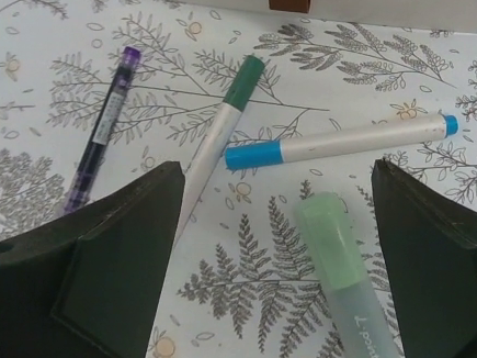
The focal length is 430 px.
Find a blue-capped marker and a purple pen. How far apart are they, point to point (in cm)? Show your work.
Blue-capped marker: pixel (434, 127), depth ≈ 22.1 cm
Purple pen: pixel (78, 194), depth ≈ 23.7 cm
Difference across the image ≈ 19.5 cm
Depth difference = 23.7 − 22.1 = 1.6 cm
Total distance = √(difference across the image² + depth difference²) = √(19.5² + 1.6²) = 19.6 cm
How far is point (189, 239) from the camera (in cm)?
23.2
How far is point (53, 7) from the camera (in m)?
0.27
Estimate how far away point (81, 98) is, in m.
0.26
